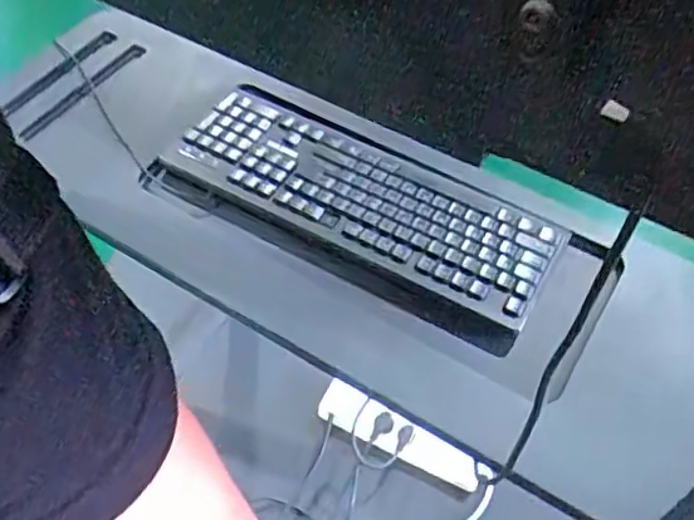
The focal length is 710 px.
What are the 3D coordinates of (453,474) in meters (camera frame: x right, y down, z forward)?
(0.162, 0.328, 1.093)

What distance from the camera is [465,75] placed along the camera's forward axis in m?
0.291

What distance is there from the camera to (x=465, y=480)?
1.086 m

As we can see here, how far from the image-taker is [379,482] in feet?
3.525

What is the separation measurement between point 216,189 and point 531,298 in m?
0.339

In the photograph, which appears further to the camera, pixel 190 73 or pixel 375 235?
pixel 190 73

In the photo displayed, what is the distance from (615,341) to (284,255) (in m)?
0.343

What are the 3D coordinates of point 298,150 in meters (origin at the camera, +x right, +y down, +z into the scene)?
(-0.052, -0.119, 0.771)

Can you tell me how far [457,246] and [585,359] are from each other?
0.172 m

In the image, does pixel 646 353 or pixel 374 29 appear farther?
pixel 646 353

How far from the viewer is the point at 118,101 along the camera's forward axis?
941 millimetres

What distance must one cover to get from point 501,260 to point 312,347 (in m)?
0.198

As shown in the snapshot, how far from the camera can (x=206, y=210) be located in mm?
756

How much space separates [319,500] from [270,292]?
496 millimetres

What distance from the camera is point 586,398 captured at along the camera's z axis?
737mm

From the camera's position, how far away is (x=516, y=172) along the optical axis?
2.434 ft

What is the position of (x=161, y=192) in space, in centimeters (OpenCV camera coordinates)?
(-20.2, -7.3, 77.6)

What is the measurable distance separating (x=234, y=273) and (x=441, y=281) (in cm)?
20.9

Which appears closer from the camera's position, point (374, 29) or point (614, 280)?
point (374, 29)

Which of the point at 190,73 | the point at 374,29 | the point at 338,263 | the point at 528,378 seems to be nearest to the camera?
the point at 374,29

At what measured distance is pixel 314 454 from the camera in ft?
3.698

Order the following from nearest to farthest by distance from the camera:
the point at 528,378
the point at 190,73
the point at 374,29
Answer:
1. the point at 374,29
2. the point at 528,378
3. the point at 190,73

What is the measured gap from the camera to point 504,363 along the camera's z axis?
0.650m
